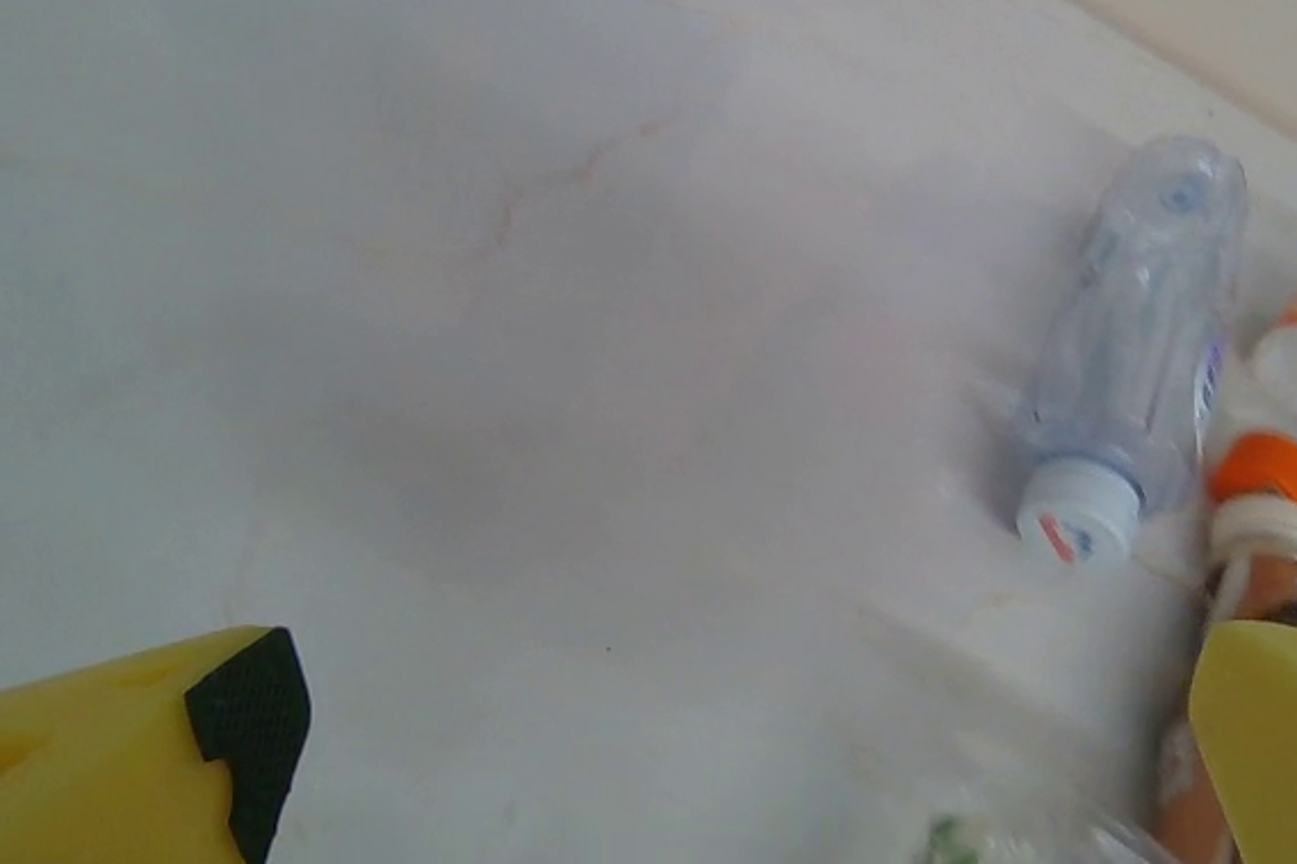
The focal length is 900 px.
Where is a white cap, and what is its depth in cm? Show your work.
Pixel: (1081, 507)
Opposite edges: (1024, 491), (1135, 531)
Span in pixels = √((1135 - 1024)² + (531 - 491)²) = 118 px
Real span ≈ 3.2 cm
Depth = focal length × real span / span in pixels = 900 × 3.2 / 118 = 24.4 cm
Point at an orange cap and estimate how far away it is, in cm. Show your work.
Pixel: (1263, 461)
Opposite edges: (1265, 492), (1267, 433)
Span in pixels = √((1267 - 1265)² + (492 - 433)²) = 59 px
Real span ≈ 2.1 cm
Depth = focal length × real span / span in pixels = 900 × 2.1 / 59 = 32.0 cm
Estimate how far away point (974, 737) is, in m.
0.25
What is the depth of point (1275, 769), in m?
0.08
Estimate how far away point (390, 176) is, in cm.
26.6
